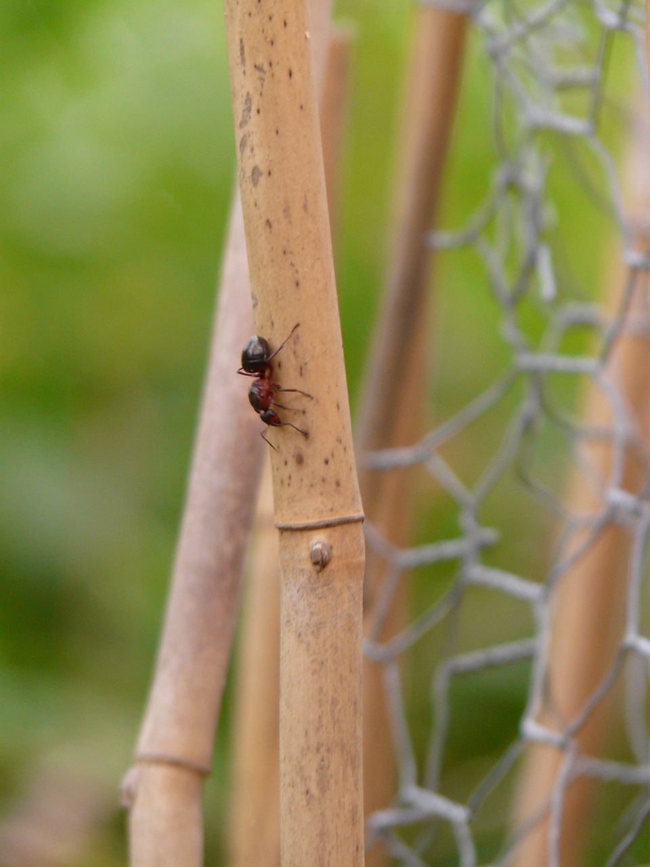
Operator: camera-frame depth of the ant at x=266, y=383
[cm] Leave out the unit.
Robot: 14.7
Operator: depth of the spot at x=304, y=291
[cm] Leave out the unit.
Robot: 14.0
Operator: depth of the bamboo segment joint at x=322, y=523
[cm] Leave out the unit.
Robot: 14.4
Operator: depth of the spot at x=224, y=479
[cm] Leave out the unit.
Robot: 17.6
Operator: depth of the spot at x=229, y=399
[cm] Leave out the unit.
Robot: 17.7
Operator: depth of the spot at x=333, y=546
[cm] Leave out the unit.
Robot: 14.5
